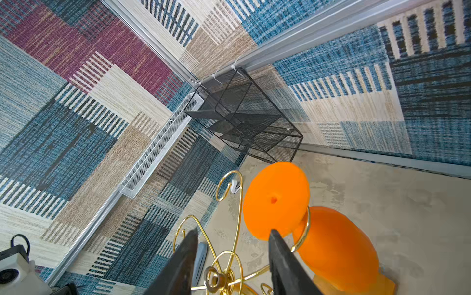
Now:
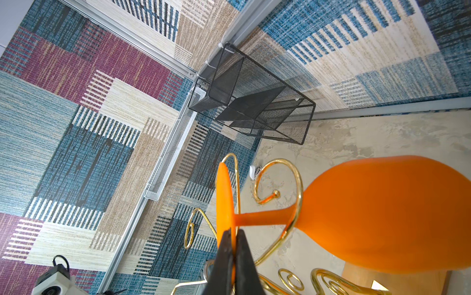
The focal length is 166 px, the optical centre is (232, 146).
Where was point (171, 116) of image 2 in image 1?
[163, 114]
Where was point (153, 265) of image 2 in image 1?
[111, 267]
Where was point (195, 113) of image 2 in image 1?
[189, 117]
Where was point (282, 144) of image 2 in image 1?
[265, 165]
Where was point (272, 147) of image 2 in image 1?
[255, 166]
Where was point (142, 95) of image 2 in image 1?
[139, 88]
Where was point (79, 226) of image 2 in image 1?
[34, 212]
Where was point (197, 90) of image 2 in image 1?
[195, 97]
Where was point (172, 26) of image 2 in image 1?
[187, 34]
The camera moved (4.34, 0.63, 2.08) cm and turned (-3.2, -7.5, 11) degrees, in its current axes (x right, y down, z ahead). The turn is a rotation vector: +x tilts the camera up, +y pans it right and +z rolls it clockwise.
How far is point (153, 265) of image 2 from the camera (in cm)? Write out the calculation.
In image 1: (111, 267)
Lens distortion: small, but non-square pixels can throw off triangulation
Depth by eye ≈ 74.5 cm
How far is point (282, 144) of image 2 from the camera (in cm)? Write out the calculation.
In image 1: (265, 165)
Lens distortion: small
Without the rotation = (265, 165) rotated by (3.2, 7.5, -11) degrees = (290, 147)
Parallax in x = 290 - 282 = 8 px, too small to triangulate
Depth by eye ≈ 67.2 cm
